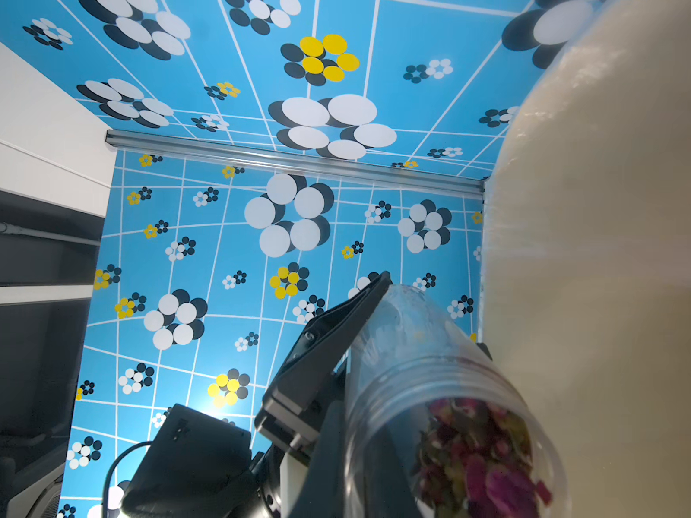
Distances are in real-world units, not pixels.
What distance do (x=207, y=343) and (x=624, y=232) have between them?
2.590ft

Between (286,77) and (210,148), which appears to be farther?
(210,148)

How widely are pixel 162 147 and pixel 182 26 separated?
0.406 m

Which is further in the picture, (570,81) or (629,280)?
(629,280)

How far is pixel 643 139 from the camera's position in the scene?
130 mm

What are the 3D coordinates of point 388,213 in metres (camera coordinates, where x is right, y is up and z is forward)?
(0.112, 0.111, 0.741)

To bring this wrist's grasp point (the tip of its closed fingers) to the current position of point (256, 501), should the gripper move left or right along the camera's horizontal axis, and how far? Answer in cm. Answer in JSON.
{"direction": "left", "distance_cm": 6.1}

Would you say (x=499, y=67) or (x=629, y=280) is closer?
(x=629, y=280)

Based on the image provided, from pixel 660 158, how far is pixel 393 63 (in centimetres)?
35.2

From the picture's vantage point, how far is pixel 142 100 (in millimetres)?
565

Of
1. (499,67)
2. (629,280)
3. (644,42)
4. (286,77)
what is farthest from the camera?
(286,77)

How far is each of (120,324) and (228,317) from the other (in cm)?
27.2

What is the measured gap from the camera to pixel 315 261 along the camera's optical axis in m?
0.736

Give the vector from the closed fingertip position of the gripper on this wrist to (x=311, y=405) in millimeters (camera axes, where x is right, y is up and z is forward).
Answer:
(-19, -29, 71)

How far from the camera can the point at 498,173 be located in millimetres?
169

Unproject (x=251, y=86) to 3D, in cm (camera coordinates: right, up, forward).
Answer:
(-15.7, 27.1, 47.9)

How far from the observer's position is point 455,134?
0.549m

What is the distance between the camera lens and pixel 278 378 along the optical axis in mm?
157

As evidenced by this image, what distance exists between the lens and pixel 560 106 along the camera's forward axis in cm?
13.6

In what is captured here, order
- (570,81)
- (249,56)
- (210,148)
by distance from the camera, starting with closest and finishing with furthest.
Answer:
(570,81)
(249,56)
(210,148)

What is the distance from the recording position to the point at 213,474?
0.194 metres

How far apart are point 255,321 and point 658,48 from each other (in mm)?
748

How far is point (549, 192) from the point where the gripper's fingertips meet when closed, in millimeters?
150

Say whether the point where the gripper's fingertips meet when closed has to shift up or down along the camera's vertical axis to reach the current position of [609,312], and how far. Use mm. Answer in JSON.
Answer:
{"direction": "up", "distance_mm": 23}

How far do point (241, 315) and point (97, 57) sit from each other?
0.534m

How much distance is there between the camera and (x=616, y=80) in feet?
0.382

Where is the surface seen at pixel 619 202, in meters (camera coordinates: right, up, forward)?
(0.136, 0.026, 0.143)
